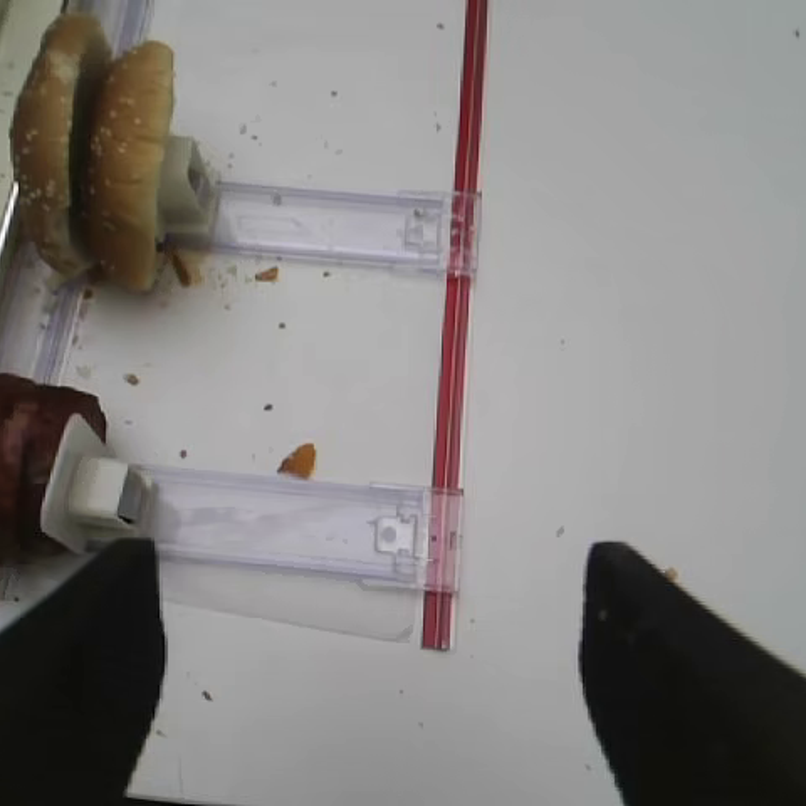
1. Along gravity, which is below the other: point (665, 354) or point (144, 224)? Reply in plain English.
Point (665, 354) is lower.
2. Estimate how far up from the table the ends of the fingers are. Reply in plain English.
The drop is 18.9 centimeters.
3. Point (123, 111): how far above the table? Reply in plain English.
Its height is 7.9 centimeters.
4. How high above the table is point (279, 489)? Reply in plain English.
It's 0.0 centimeters up.
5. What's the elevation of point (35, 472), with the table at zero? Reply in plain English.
Its height is 5.5 centimeters.
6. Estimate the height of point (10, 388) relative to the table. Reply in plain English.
Its height is 5.3 centimeters.
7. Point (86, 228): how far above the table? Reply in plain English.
Its height is 5.0 centimeters.
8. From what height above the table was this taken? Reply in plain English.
It's 31.3 centimeters up.
